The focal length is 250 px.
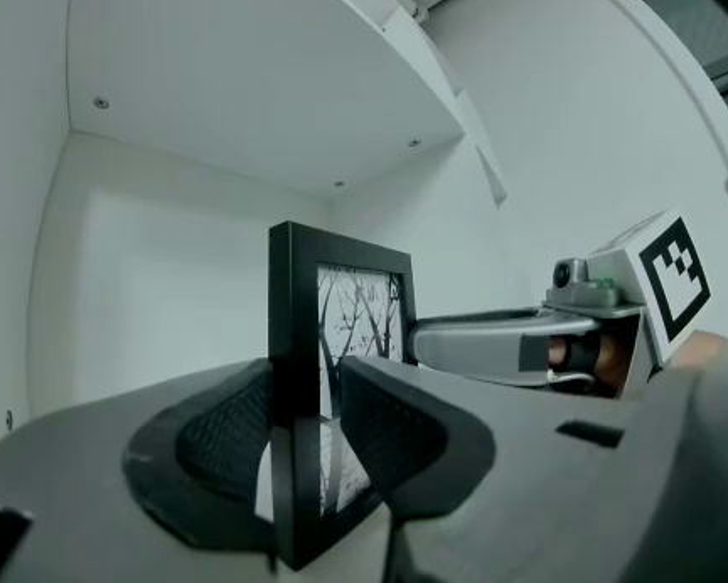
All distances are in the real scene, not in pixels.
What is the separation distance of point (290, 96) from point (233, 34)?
0.078 meters

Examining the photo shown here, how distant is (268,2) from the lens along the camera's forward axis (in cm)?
8.8

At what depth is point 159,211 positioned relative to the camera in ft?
0.687

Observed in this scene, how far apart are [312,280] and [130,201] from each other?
0.249 metres

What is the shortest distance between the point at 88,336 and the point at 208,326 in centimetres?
12.6

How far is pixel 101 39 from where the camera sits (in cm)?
5.9

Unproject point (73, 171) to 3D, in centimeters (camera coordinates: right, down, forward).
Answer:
(-28.5, -10.7, 13.0)

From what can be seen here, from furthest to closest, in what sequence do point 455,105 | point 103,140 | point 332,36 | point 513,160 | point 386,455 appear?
point 513,160 → point 455,105 → point 103,140 → point 332,36 → point 386,455

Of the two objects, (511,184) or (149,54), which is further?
(511,184)

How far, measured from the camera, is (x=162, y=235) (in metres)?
0.214

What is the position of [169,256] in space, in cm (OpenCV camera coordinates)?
(-20.7, -3.0, 22.0)

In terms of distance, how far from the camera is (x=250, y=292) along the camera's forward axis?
300 mm

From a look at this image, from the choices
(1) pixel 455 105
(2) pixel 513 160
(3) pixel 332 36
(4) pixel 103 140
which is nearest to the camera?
(3) pixel 332 36

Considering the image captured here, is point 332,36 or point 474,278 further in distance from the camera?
point 474,278

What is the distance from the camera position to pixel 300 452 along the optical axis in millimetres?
99

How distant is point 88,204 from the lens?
149 mm

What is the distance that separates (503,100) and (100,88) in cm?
114.6

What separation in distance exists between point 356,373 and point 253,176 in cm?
31.1

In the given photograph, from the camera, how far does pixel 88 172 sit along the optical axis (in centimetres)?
14.3

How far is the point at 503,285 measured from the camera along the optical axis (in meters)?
0.276

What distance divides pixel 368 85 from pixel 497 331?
0.216 m

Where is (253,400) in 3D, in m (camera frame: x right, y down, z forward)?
(-0.037, 0.040, 0.083)
